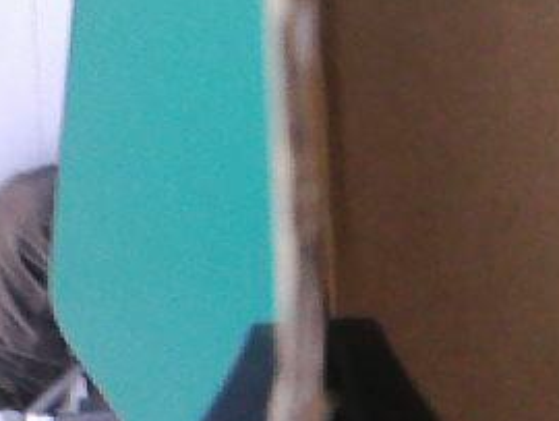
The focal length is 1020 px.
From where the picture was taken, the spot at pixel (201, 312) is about 0.479 meters away.
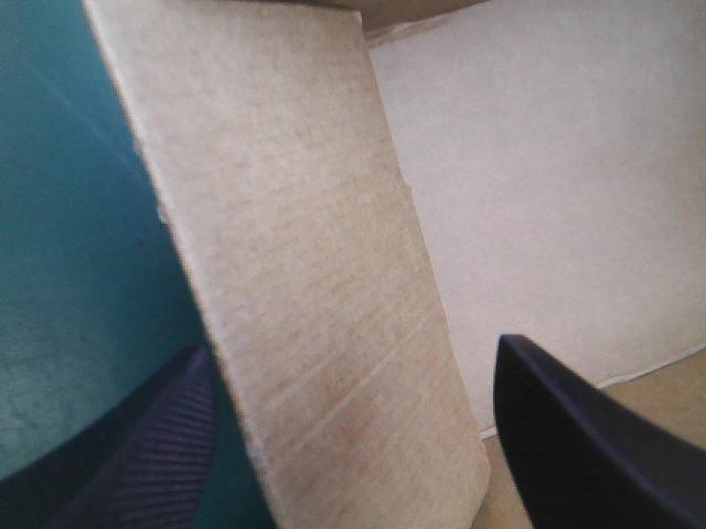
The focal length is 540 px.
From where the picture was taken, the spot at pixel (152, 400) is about 0.092 meters away.
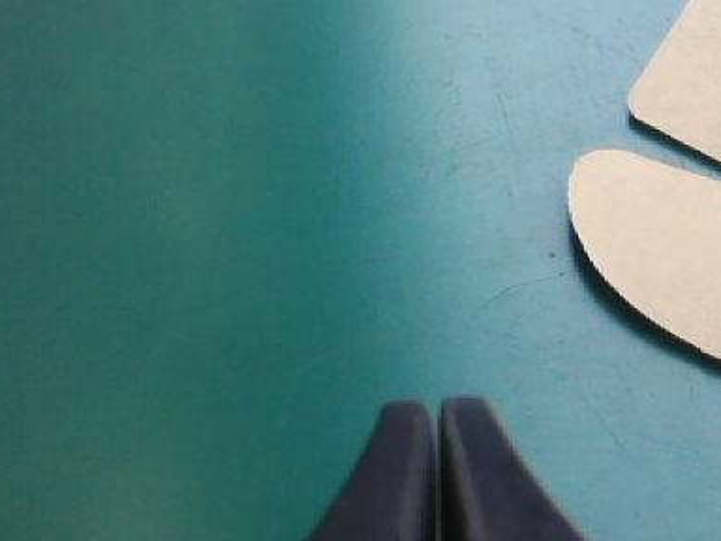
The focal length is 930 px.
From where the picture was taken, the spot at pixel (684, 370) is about 0.335 meters away.
